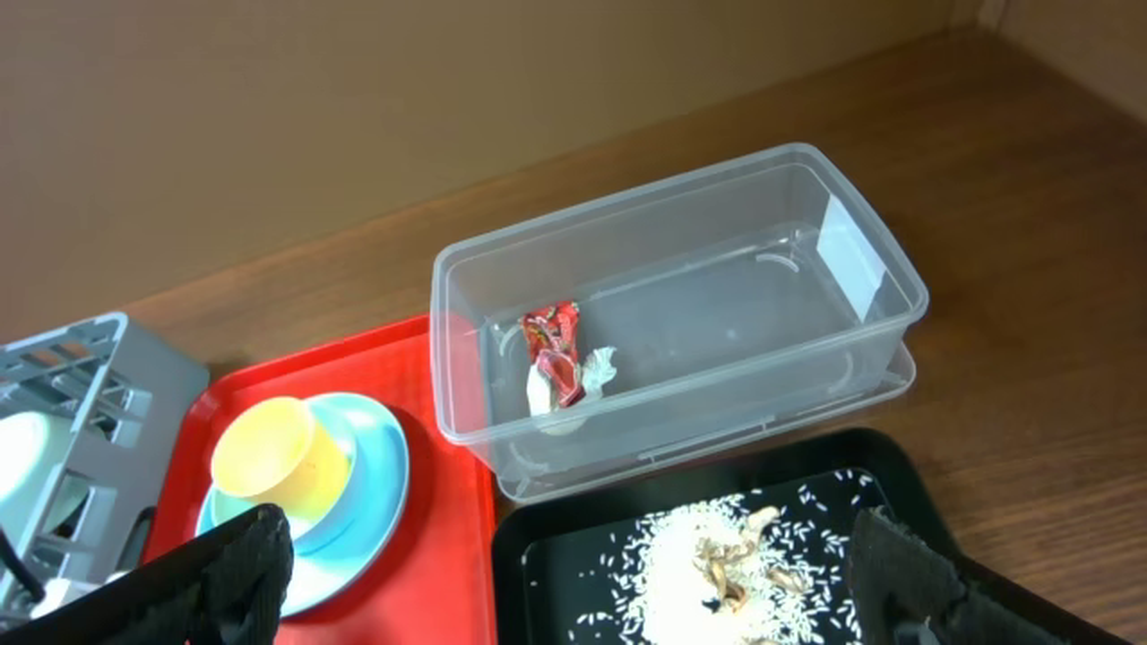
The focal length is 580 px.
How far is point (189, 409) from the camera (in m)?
0.55
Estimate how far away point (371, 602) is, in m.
0.41
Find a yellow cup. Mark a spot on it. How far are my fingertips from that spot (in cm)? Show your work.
Where the fingertips would meet: pixel (566, 533), depth ≈ 9.5 cm
Yellow cup: pixel (280, 464), depth ≈ 39.7 cm
Ahead = object depth - fingertip depth = 39.7 - 9.5 = 30.2 cm
Right of the fingertips ≈ -19.7 cm
Down from the fingertips ≈ 6.4 cm
Straight-line distance = sqrt(ahead^2 + right^2 + down^2) = sqrt(30.2^2 + (-19.7)^2 + 6.4^2) = 36.6 cm
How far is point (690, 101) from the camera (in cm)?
66.7
